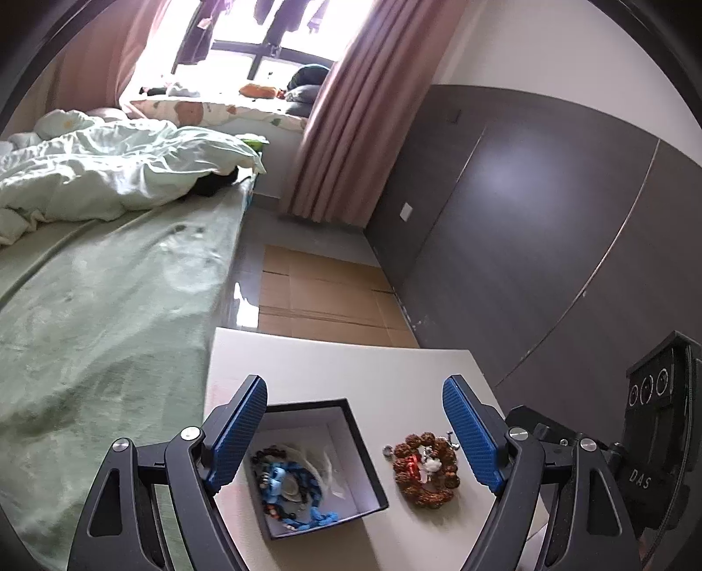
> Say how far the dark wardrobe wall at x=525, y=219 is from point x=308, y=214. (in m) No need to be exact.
1.25 m
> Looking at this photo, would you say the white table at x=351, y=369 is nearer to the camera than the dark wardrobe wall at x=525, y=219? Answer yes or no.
yes
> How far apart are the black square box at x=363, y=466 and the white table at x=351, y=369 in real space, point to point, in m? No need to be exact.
0.16 m
